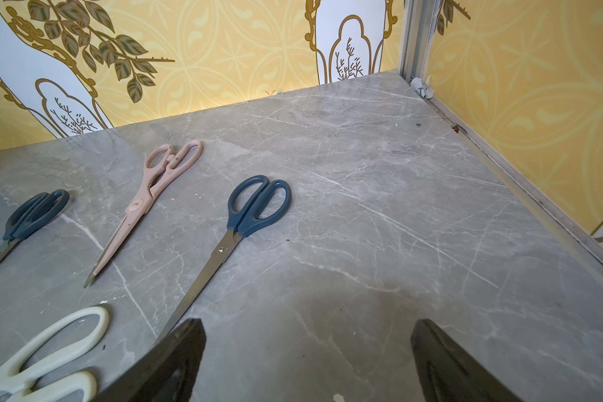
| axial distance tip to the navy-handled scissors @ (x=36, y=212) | 18.4 centimetres |
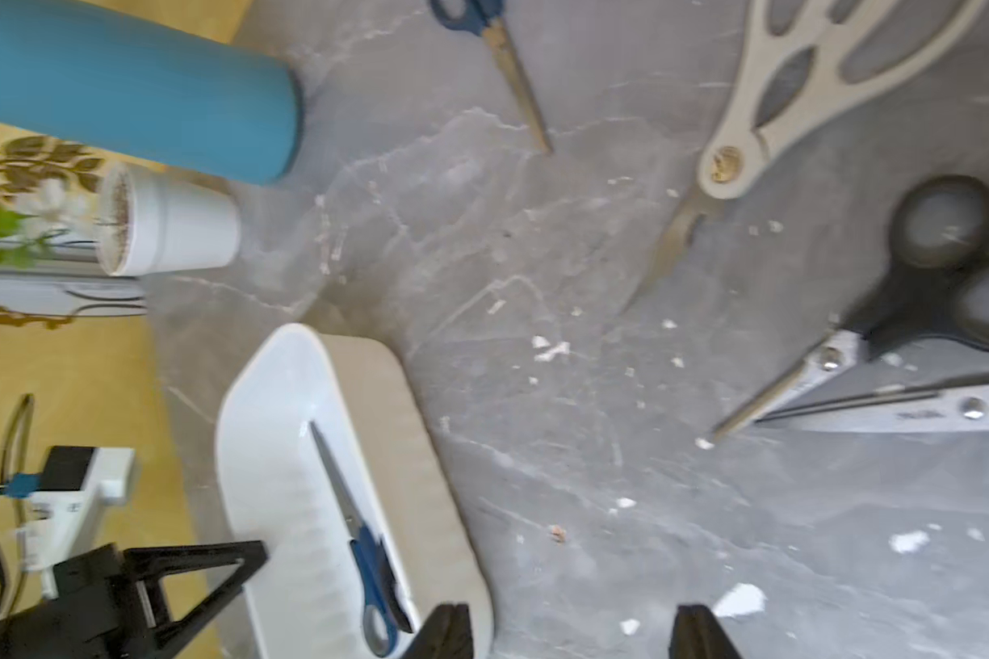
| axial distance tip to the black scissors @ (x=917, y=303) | 12.7 centimetres |
